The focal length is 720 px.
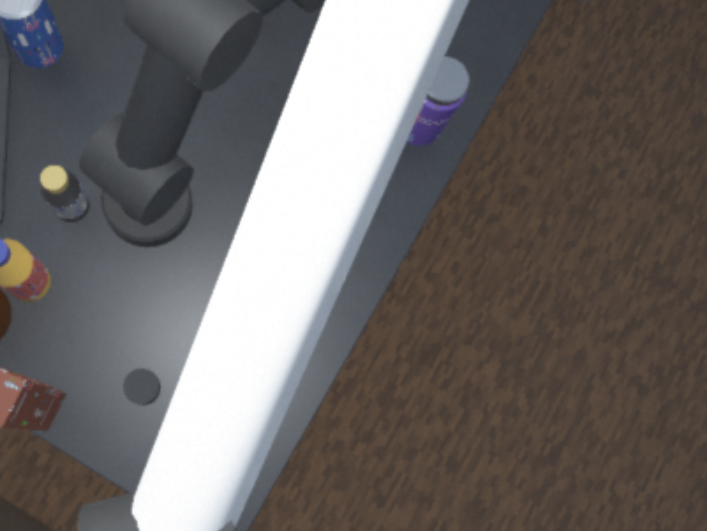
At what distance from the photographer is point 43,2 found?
0.834 metres

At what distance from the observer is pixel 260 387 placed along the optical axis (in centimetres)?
29.9

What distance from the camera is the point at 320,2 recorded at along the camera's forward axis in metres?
0.805

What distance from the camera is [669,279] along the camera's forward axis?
5.751 feet

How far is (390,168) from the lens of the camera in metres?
0.294
